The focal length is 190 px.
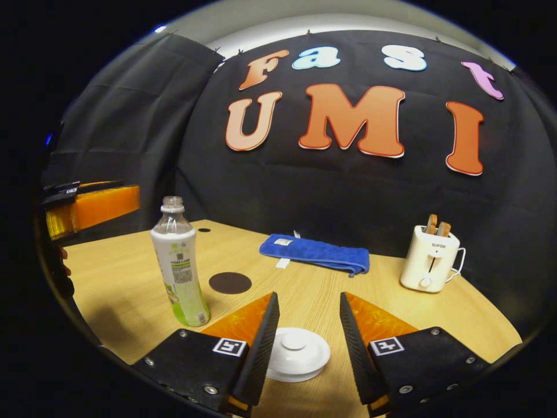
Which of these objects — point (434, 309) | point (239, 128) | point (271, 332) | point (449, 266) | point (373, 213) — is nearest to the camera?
point (271, 332)

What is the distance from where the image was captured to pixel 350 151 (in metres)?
0.514

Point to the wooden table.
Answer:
[125,290]

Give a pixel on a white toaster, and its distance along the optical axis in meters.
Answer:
[429,260], 0.282 meters

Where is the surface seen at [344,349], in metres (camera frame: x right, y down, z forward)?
(0.082, 0.226, 0.175)

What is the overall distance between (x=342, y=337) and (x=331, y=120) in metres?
0.645

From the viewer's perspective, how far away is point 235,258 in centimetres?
49.5

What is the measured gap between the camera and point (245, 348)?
0.230 feet

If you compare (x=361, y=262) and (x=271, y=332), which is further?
(x=361, y=262)

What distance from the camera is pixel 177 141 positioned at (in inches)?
33.81

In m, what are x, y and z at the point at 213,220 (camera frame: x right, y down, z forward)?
(-0.319, 0.063, 0.860)

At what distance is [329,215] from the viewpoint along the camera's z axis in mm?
585

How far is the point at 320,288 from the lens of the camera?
1.189ft

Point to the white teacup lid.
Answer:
[295, 352]

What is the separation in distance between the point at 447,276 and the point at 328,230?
409 mm

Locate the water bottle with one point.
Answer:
(179, 269)

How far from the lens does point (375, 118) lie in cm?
45.1

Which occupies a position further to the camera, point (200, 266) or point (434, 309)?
point (200, 266)

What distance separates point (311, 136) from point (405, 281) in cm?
56.4

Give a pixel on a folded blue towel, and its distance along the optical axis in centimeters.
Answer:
[317, 254], 49.7 centimeters

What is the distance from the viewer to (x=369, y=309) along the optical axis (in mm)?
99

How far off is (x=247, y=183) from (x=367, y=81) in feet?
2.085

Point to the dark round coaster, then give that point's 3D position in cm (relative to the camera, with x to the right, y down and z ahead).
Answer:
(230, 283), at (-11.0, 17.8, 36.2)
